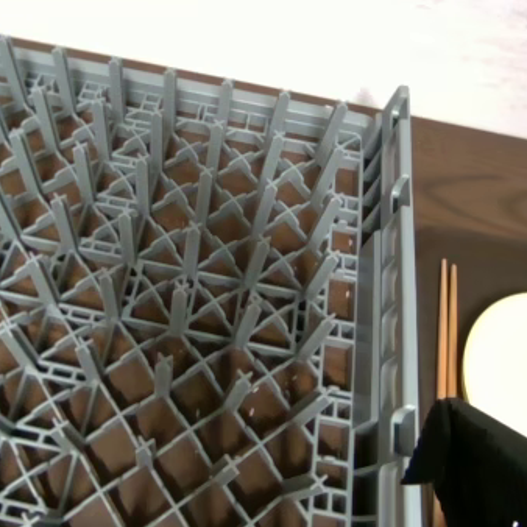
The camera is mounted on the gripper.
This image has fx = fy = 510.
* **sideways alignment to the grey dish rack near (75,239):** left by 111 mm
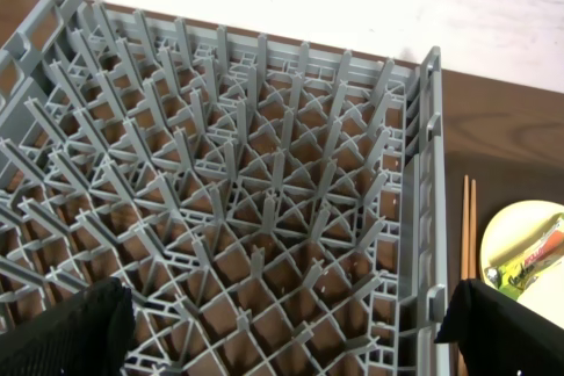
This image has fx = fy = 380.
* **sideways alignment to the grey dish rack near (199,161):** left by 105 mm
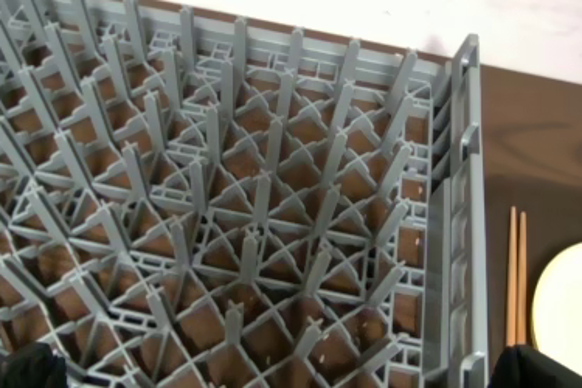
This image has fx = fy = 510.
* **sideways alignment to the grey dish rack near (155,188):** left by 105 mm
